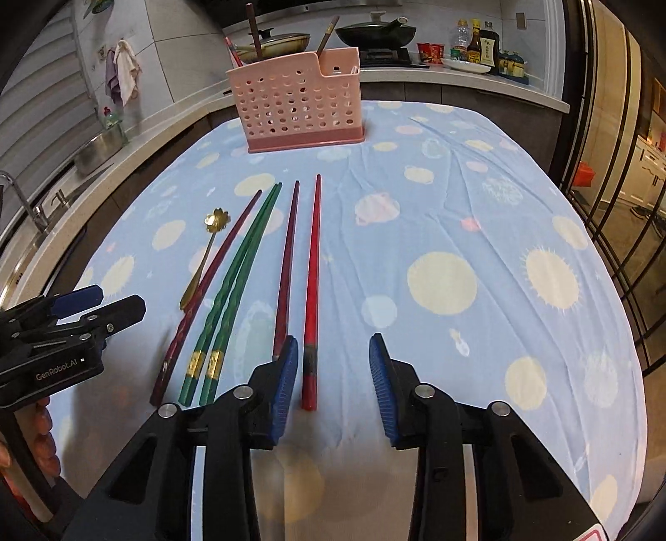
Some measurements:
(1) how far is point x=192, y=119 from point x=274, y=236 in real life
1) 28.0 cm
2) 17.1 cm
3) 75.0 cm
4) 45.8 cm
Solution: 3
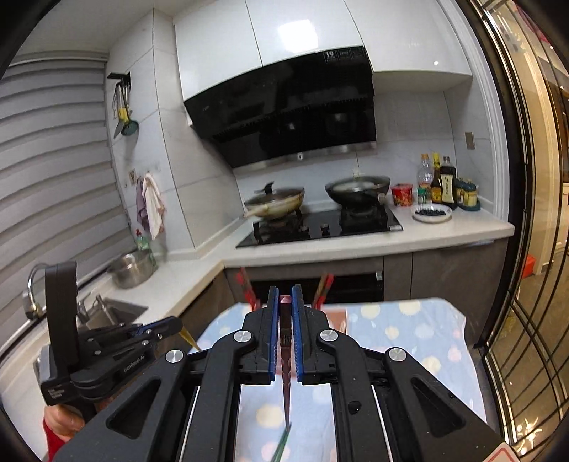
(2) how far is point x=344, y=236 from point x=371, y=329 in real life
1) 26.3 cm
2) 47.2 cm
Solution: 2
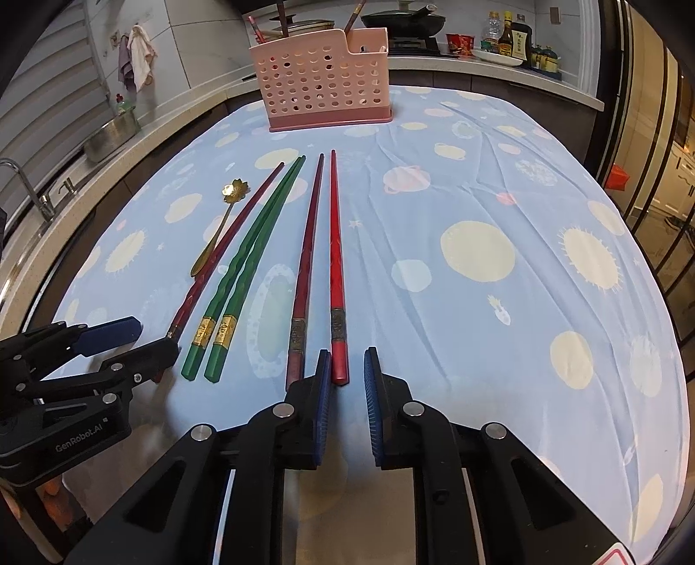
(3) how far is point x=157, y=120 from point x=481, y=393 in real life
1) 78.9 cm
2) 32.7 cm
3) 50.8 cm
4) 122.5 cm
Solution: 4
